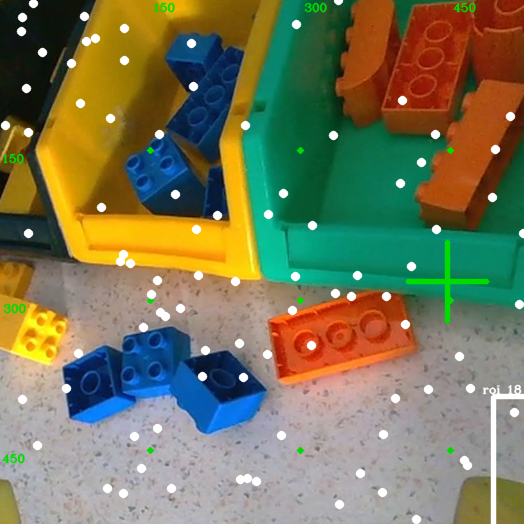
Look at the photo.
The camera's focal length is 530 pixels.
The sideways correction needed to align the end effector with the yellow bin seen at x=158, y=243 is 3.8 centimetres left.
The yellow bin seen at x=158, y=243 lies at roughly 27.2 centimetres from the camera.
